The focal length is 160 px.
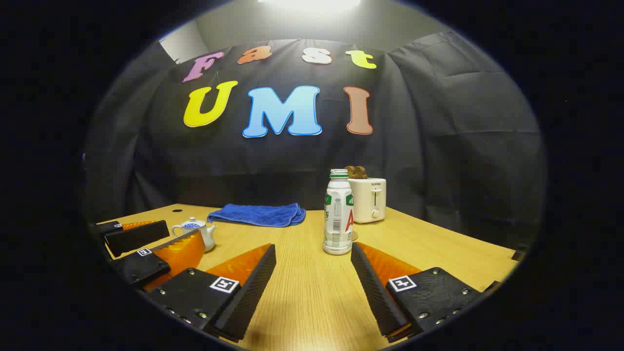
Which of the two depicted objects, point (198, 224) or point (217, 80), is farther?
point (217, 80)

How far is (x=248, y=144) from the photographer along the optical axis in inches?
24.50

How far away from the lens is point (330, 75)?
0.66 metres

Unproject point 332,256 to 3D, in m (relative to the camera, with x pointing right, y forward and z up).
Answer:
(0.041, 0.296, -0.189)

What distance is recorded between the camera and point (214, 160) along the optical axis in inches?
24.15

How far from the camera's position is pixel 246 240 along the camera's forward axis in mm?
357

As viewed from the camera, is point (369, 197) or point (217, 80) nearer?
point (369, 197)

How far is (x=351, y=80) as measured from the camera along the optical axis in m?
0.68

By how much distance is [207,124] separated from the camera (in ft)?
1.95

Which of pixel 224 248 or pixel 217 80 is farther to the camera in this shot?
pixel 217 80

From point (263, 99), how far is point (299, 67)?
12.72 inches

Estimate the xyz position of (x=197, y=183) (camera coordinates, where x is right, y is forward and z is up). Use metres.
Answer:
(-0.575, 0.613, -0.025)

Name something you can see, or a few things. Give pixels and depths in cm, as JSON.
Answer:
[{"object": "bottle", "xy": [338, 212], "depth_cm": 29.8}]

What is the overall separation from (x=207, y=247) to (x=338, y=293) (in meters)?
0.29

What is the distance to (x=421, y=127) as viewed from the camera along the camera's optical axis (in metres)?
0.65

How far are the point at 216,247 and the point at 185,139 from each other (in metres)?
0.67

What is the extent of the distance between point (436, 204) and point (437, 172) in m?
0.18

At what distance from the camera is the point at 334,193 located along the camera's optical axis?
302 millimetres
